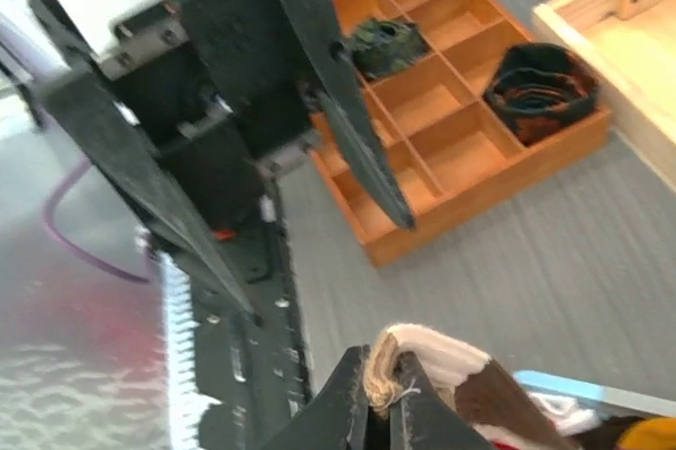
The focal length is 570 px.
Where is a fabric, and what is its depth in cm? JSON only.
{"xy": [543, 91], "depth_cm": 55.4}
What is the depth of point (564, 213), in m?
0.541
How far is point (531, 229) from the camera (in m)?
0.541
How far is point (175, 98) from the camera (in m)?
0.252
